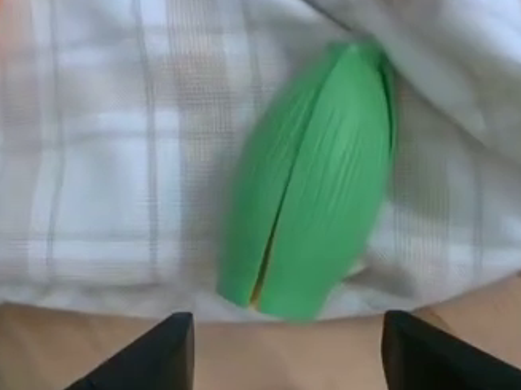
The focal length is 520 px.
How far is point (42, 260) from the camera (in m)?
0.195
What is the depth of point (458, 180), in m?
0.175
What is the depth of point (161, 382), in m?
0.078
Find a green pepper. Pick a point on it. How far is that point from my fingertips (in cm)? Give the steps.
Where the fingertips would meet: pixel (297, 334), depth: about 10.9 cm
Green pepper: pixel (308, 179), depth: about 14.9 cm
Forward = object depth - fingertip depth = 14.9 - 10.9 = 4.0 cm
Right of the fingertips: about 0.7 cm
Down from the fingertips: about -3.8 cm
Straight-line distance = sqrt(forward^2 + right^2 + down^2) = sqrt(4.0^2 + 0.7^2 + (-3.8)^2) = 5.6 cm
